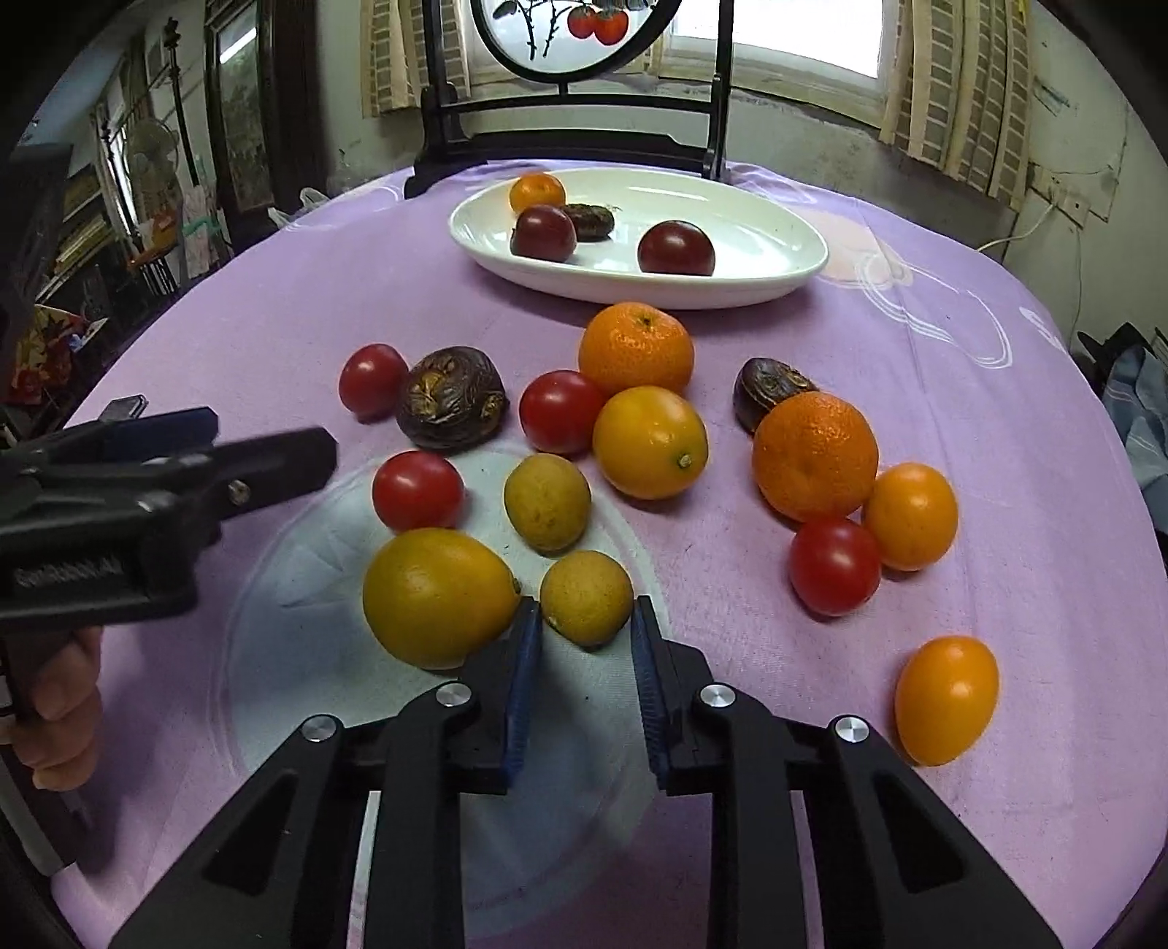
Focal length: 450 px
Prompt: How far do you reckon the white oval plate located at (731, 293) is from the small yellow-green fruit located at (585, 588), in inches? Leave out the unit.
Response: 6.3

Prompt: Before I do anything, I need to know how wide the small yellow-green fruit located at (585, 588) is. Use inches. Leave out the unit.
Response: 1.0

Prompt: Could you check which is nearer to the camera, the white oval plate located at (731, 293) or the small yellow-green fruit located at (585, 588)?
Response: small yellow-green fruit

